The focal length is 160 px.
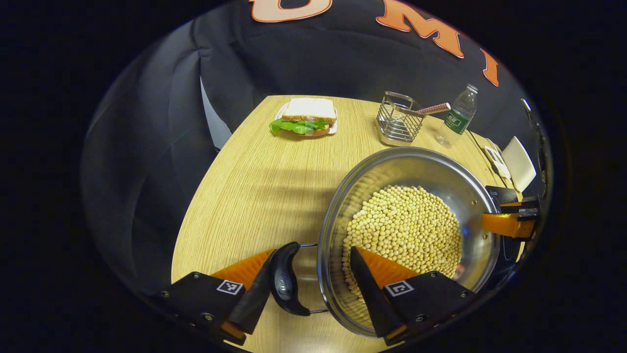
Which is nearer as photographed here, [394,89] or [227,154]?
[227,154]

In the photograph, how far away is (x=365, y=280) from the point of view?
82 millimetres

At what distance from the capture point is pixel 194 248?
6.22 inches

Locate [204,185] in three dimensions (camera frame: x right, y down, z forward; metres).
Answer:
(-0.197, 0.013, 0.232)

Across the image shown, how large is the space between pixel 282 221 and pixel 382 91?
52.2cm

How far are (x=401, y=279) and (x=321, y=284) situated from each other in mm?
58

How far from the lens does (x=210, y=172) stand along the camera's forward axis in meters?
0.250

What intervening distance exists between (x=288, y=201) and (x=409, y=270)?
6.95 inches

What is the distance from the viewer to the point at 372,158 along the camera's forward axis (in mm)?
159

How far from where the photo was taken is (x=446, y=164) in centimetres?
15.9

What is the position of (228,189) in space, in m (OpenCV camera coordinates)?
(-0.139, 0.021, 0.227)

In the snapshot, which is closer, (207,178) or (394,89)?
(207,178)

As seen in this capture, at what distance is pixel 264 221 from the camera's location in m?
0.196

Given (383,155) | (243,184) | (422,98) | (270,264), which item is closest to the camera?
(270,264)

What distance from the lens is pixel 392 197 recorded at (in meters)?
0.191

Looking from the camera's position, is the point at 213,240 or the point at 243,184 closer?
the point at 213,240

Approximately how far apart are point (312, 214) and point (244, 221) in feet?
0.313

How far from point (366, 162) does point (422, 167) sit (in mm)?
98

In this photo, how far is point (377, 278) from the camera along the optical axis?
7.8cm

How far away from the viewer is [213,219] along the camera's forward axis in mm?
193

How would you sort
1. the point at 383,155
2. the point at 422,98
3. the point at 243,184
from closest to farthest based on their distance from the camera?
1. the point at 383,155
2. the point at 243,184
3. the point at 422,98

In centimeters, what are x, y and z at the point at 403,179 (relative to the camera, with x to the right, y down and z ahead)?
(12.7, 0.1, 19.5)

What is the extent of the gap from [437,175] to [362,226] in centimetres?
13.9
